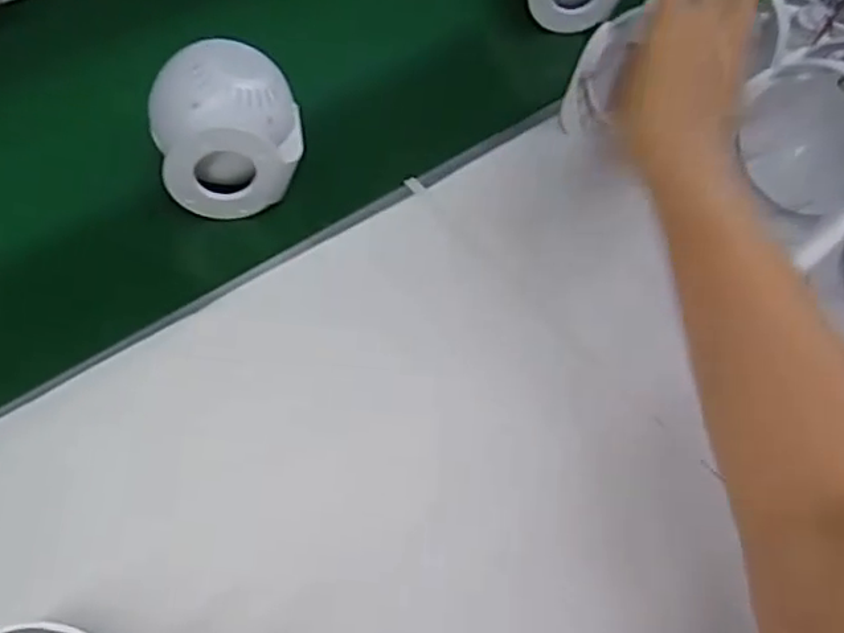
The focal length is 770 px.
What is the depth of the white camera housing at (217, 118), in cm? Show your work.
Edge pixels: (226, 39), (226, 220)
True size ≈ 13.5 cm
Size in the image = 220 - 39 = 181 px
Distance = focal length * true size / size in the image = 770 * 13.5 / 181 = 57.4 cm
